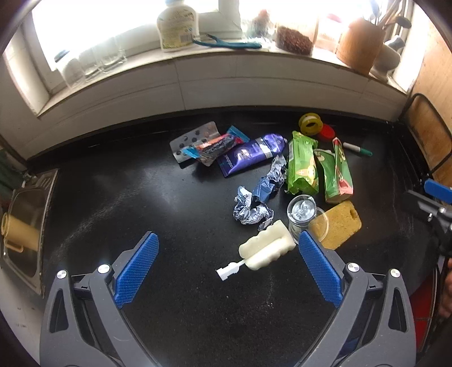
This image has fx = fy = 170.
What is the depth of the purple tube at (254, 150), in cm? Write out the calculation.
Physical span ~ 14.2 cm
Opposite edges: (219, 166), (284, 138)
Span in the image = sqrt((284 - 219)**2 + (166 - 138)**2) = 71 px
Depth = focal length * physical span / span in the image = 170 * 14.2 / 71 = 34.0 cm
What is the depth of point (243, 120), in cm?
37.7
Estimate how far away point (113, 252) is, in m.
0.25
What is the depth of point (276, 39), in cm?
24.6
